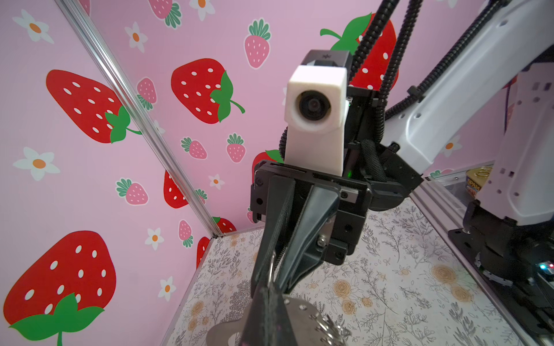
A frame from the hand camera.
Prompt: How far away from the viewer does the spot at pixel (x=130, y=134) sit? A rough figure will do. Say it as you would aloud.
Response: twenty-four inches

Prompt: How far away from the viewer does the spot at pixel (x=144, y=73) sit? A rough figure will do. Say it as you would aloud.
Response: twenty-three inches

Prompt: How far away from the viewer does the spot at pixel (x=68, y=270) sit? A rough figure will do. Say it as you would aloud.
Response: sixteen inches

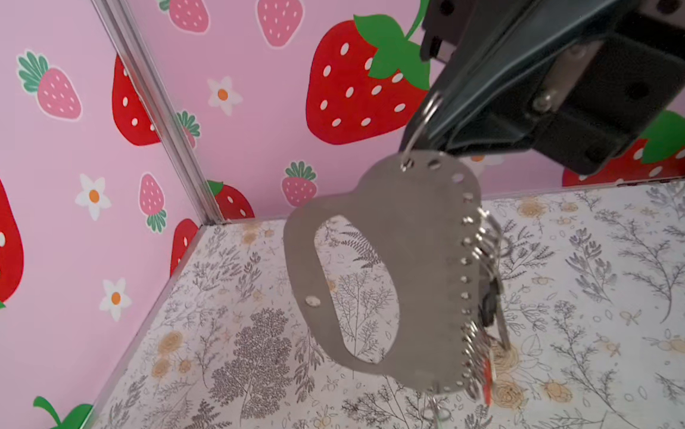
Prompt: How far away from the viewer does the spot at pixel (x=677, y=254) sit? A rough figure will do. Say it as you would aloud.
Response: twenty inches

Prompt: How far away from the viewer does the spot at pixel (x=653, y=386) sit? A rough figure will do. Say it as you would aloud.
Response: sixteen inches

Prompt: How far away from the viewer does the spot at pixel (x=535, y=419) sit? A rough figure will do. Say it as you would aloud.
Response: fifteen inches

